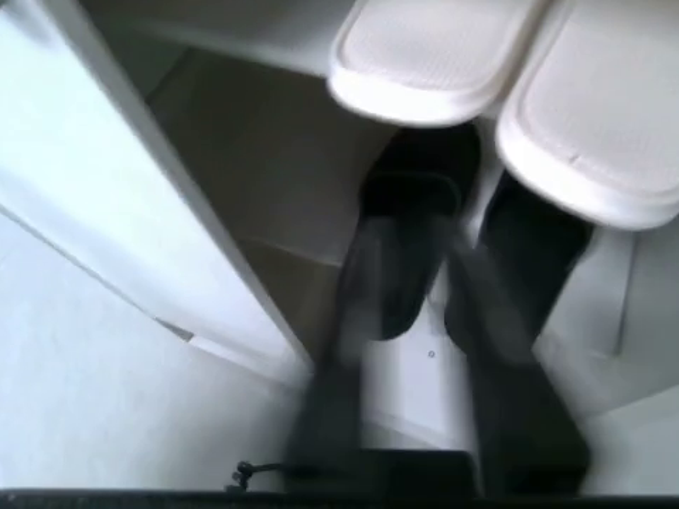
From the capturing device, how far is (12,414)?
0.803m

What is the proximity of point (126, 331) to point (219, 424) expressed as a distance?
0.254 metres

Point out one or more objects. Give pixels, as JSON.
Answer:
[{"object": "white slippers", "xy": [608, 127]}, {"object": "black slippers", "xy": [418, 177]}]

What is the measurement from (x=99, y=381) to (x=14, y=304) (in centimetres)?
26.3

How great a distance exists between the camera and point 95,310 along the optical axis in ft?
2.878

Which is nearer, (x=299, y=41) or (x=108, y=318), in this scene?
(x=299, y=41)

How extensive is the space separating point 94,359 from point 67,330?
0.089 meters

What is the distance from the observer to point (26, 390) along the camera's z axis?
82.0cm

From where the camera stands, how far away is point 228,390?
0.738m

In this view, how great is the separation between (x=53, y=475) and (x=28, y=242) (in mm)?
475

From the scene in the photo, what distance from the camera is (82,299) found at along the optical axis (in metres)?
0.895

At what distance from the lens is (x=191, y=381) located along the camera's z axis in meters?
0.762

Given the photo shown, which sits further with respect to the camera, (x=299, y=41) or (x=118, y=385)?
(x=118, y=385)

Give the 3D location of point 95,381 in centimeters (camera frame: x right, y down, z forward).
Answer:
(-40.4, 21.1, 80.6)

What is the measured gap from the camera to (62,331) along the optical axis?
86.7 cm

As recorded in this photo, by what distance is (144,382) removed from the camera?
788 mm

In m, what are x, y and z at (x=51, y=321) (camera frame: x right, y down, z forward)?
(-0.519, 0.122, 0.882)
